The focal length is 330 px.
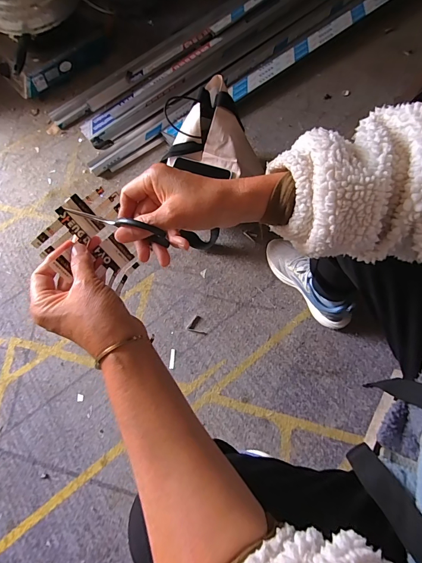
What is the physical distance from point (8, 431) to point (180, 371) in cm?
39.9

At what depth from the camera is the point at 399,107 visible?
29.4cm

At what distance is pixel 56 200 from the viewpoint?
1020 mm

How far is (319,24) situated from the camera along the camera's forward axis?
1.07 meters

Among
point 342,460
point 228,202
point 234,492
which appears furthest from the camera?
point 342,460

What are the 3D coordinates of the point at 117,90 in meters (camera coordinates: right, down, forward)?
(-0.318, -0.663, 1.070)

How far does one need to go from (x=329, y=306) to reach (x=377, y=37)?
102.5cm

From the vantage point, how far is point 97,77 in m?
1.20

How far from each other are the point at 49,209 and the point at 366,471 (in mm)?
993

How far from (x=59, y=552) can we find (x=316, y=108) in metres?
1.31

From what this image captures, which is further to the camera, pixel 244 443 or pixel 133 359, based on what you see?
pixel 244 443

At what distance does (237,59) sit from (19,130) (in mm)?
798

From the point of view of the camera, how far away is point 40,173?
1048 millimetres

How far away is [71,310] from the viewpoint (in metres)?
0.31

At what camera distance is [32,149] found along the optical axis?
3.552 ft

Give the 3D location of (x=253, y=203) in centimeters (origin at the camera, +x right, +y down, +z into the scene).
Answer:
(4.2, -8.0, 31.8)

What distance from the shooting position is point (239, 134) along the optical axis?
77.4cm

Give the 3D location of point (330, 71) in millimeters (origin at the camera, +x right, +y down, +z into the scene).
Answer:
(406, -721, 1039)

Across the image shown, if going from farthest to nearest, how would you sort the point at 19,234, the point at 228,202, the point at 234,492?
the point at 19,234
the point at 228,202
the point at 234,492

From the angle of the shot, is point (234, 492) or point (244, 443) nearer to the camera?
point (234, 492)

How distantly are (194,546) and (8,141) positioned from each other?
1.28 meters

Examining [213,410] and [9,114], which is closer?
[213,410]

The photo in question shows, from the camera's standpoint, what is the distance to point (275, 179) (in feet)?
1.05
